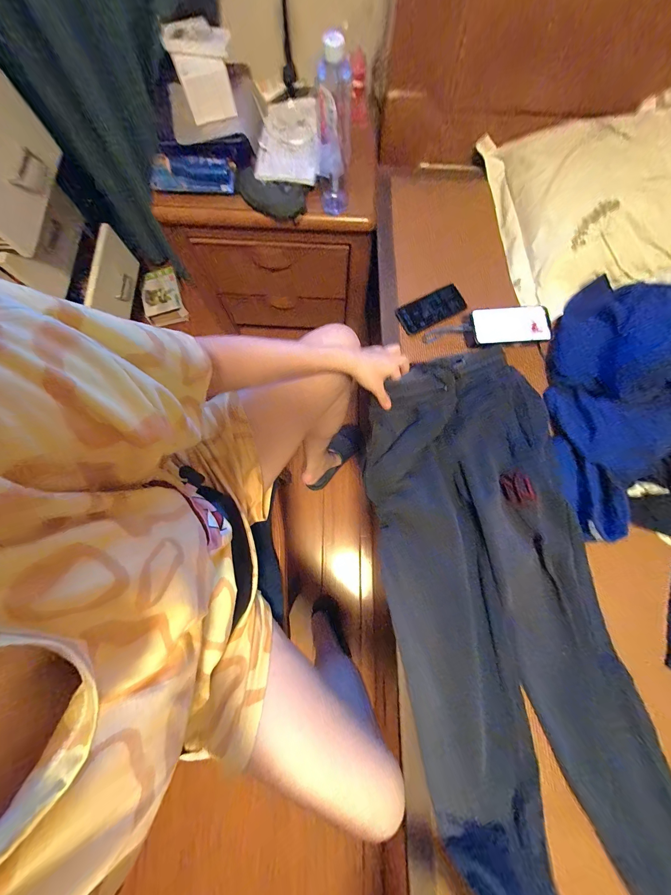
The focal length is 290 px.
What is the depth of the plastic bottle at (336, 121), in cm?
54.7
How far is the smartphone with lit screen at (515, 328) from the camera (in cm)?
59.8
